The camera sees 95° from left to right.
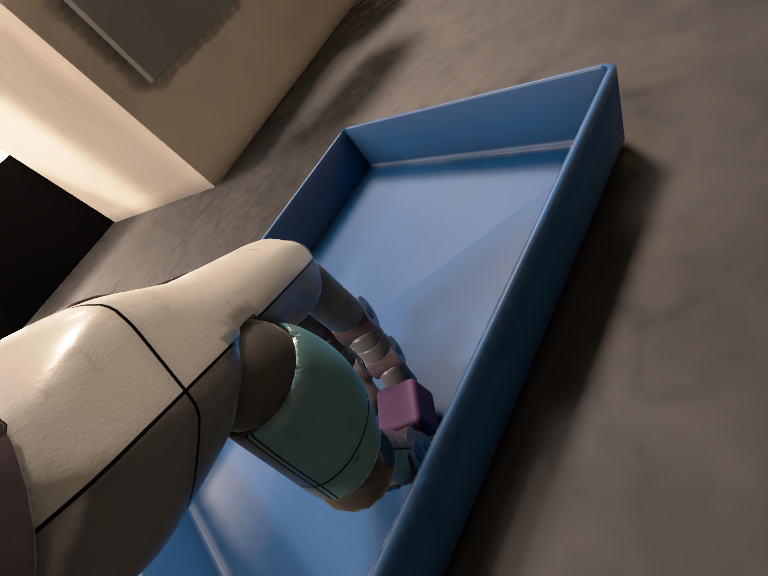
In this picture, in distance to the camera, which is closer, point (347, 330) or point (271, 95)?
point (347, 330)

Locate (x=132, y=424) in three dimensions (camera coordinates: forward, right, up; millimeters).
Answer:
(61, -44, -24)

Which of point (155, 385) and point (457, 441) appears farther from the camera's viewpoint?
point (457, 441)

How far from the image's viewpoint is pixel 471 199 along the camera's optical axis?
1.009 feet

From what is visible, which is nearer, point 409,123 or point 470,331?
point 470,331

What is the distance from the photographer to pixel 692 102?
24.5 cm

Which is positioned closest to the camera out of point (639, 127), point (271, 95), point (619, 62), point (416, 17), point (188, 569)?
point (188, 569)

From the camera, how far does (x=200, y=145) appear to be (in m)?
0.805

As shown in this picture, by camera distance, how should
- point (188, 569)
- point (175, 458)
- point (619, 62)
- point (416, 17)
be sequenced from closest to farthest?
point (175, 458) < point (188, 569) < point (619, 62) < point (416, 17)

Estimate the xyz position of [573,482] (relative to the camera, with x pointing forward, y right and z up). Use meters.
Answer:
(0.166, 0.089, -0.091)

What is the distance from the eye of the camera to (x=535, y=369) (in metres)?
0.204

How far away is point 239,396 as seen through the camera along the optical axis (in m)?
0.086

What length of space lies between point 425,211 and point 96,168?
1.105 m

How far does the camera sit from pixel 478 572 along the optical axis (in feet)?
0.548

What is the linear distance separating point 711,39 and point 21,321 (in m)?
1.783

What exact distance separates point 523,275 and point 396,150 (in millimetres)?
270

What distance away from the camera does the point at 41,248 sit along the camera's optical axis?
1.245 meters

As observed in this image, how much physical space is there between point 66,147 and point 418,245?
3.727ft

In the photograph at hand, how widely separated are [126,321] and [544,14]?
0.547 metres

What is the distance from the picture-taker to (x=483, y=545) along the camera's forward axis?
17.2 cm

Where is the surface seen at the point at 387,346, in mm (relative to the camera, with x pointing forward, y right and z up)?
(205, 2, -34)

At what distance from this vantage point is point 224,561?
0.242 m

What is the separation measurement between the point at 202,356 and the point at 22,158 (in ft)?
5.287
